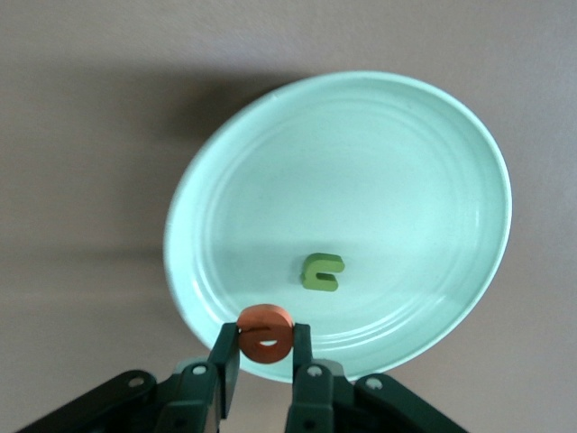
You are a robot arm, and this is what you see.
the green plate at (406,134) depth:
19.4 cm
point (470,330) depth:
27.3 cm
3D dist point (333,262) to the green plate at (406,134):
8.7 cm
far object point (206,34) vs point (326,184):
point (326,184)
point (333,262) observed depth:
21.7 cm
point (182,54) depth:
16.9 cm
sensor-to-point (397,42) distance:
18.0 cm
